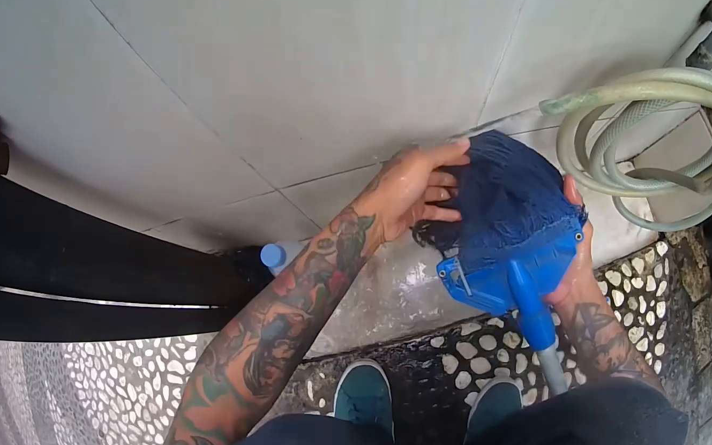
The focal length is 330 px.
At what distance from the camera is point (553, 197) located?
0.979 feet

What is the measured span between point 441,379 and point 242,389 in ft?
1.350

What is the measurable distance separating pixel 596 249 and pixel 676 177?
310 mm

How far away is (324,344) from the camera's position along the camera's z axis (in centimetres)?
62.4

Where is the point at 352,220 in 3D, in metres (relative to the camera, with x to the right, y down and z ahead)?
(-0.003, -0.002, 0.300)

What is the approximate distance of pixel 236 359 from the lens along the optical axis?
25.4cm

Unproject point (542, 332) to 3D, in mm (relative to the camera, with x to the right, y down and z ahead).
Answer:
(207, 129, 316)

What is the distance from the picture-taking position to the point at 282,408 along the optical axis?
559 mm

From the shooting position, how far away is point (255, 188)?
0.412 m

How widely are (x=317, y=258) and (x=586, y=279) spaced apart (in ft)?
0.983

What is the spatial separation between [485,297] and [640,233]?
54.7 cm

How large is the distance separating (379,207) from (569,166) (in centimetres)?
28.0

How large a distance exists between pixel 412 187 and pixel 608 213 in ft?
1.879

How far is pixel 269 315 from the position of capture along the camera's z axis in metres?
0.273

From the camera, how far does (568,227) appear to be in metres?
0.282

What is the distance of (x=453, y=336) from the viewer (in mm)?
558

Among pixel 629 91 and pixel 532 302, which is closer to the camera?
pixel 629 91

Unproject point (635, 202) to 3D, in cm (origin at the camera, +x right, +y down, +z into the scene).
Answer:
(64.6, -4.1, 56.2)

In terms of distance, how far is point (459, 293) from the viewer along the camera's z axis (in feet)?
1.190
